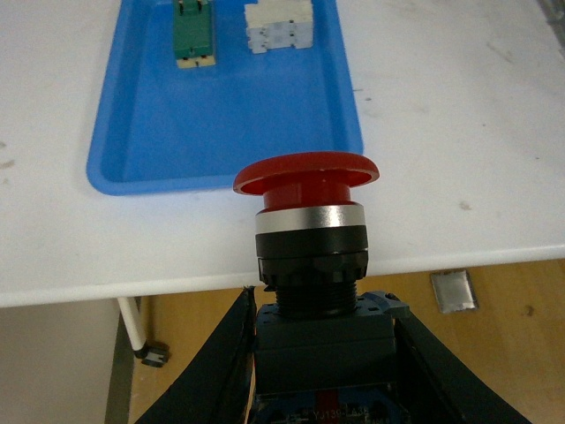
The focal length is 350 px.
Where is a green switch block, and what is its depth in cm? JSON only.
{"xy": [192, 34], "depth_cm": 41.9}
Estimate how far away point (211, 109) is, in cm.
40.1
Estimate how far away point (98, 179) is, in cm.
33.1
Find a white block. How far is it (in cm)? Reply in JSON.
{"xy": [280, 23], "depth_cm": 41.2}
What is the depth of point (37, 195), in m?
0.362
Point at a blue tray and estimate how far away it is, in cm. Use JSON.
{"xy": [222, 124], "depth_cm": 39.3}
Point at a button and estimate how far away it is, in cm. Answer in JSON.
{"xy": [306, 177], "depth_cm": 8.3}
